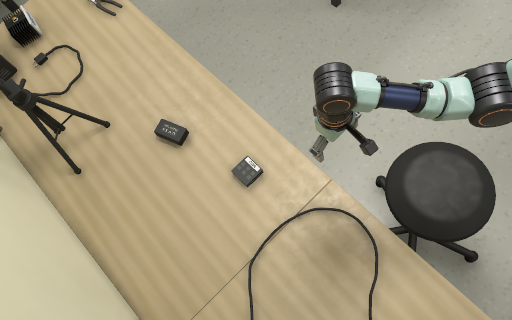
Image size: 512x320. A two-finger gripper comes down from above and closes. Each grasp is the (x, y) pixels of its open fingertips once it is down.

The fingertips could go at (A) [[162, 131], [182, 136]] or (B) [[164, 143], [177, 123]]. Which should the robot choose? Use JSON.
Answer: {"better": "B", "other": "too_narrow"}

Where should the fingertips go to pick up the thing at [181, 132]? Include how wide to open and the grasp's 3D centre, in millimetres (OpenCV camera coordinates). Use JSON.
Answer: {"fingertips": [[167, 143], [178, 124]], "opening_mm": 75, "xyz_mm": [-272, -85, 1473]}

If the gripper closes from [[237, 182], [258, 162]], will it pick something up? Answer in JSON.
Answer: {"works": true}

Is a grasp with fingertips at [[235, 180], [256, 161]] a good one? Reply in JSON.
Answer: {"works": true}

